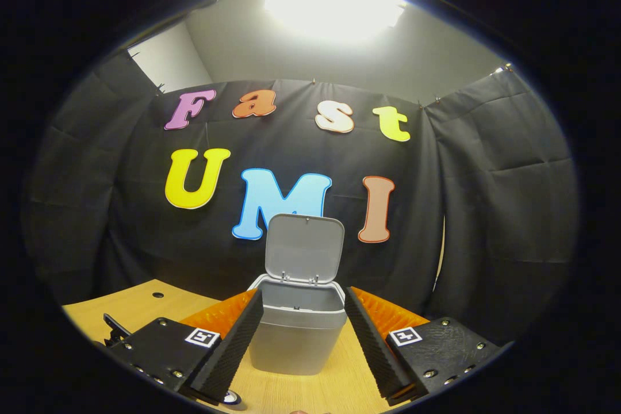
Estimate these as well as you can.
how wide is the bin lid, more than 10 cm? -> yes
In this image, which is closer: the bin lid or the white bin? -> the white bin
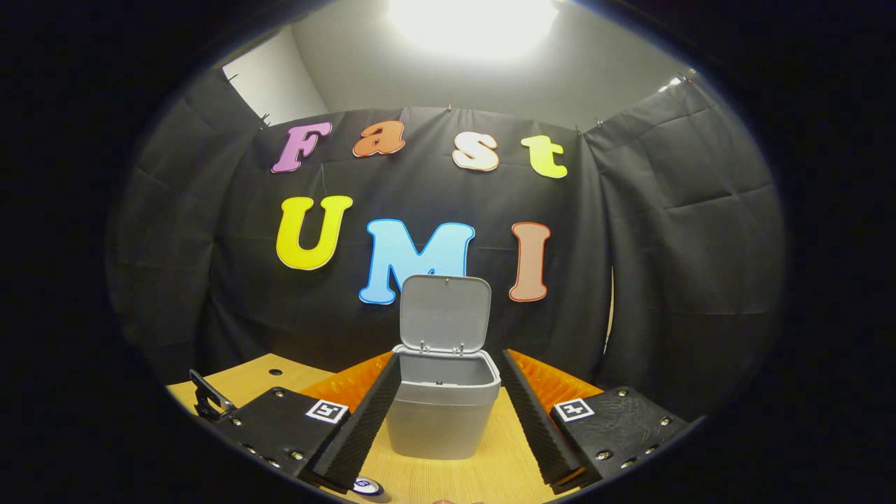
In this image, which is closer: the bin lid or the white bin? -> the white bin
